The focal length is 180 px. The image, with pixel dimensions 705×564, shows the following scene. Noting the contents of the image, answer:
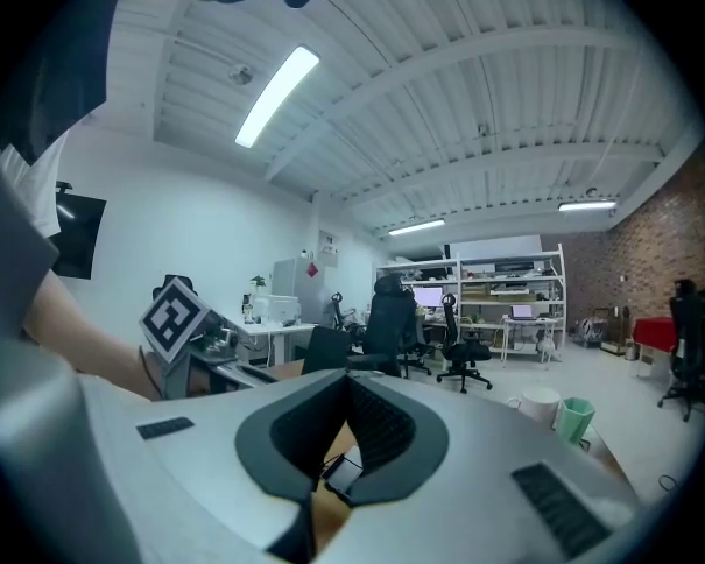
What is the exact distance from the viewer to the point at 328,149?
195.5 centimetres

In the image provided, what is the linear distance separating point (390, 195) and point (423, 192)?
65.4cm

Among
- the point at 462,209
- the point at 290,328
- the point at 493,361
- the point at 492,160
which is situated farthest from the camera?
the point at 462,209

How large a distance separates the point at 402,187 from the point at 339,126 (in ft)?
4.21

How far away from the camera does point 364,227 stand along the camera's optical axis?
12.766ft

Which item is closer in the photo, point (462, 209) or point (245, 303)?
point (245, 303)

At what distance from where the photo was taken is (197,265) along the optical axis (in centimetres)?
167.5

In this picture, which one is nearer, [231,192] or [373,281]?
[231,192]

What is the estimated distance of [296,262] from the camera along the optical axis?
6.745ft

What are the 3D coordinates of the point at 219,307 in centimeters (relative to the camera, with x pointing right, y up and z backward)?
(-163.4, -31.1, -184.6)

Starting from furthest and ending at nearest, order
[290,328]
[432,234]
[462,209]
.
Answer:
[432,234] → [462,209] → [290,328]

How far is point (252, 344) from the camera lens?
191.1 centimetres

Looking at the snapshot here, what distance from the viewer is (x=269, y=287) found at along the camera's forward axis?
2358 millimetres

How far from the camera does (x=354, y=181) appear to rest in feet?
8.58

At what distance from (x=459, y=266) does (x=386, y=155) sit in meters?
2.29

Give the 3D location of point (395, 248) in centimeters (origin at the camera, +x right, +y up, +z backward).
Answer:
(111.1, 85.5, -442.4)

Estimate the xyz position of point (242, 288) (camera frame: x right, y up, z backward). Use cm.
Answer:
(-143.2, -8.5, -207.6)

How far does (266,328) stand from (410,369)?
201.5cm

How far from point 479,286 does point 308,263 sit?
300.1 cm

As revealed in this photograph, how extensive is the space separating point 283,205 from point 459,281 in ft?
10.97

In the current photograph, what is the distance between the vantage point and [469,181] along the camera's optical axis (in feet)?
7.41

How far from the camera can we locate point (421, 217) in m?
3.67

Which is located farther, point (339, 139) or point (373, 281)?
point (373, 281)
